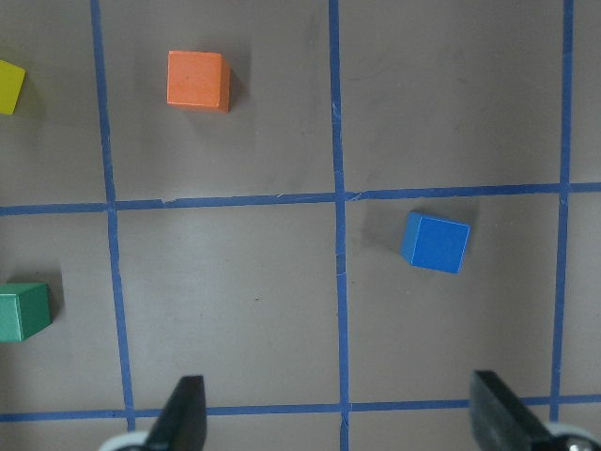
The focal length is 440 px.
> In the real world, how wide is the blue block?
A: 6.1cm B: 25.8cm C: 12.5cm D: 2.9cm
A
